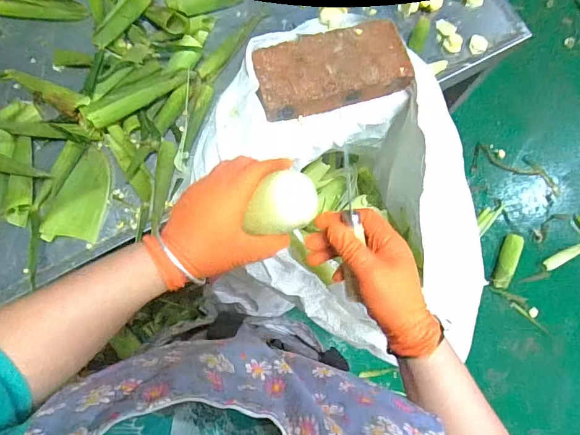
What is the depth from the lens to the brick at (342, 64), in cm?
62.2
